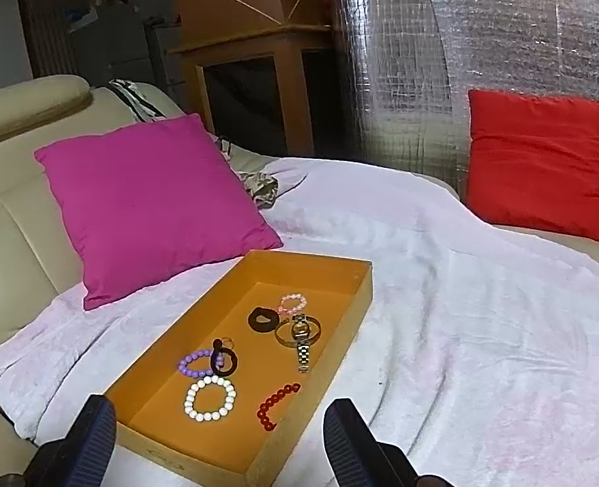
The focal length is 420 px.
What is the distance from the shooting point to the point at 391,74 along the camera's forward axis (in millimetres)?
1184

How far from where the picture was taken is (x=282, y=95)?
45.64 inches

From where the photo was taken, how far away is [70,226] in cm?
68.9

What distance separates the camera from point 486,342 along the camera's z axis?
494 mm

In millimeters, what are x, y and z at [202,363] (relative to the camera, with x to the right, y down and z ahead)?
(-122, 153, 505)

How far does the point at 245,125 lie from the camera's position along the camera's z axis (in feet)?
4.166

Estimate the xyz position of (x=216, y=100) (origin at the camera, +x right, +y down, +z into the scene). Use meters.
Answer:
(-0.250, -0.464, 1.277)

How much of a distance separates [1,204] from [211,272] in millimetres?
460

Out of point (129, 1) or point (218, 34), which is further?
point (129, 1)

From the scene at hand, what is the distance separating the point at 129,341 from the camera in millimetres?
570

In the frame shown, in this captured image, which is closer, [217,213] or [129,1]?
[217,213]

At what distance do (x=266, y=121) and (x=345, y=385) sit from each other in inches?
37.28

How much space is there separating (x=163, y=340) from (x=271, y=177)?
1.664 feet

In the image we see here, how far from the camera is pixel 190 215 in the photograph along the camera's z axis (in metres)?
0.759

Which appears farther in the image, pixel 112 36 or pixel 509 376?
pixel 112 36

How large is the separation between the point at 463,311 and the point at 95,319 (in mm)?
579

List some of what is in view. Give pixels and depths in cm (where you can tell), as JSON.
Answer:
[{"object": "silver foil panel", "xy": [482, 44], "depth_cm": 100.0}, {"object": "black ring-shaped band", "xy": [225, 358]}, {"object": "magenta cushion", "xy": [148, 201], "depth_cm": 73.7}, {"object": "pale pink blanket", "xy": [516, 358], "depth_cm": 46.1}]

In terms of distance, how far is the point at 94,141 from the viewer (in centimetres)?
75.8
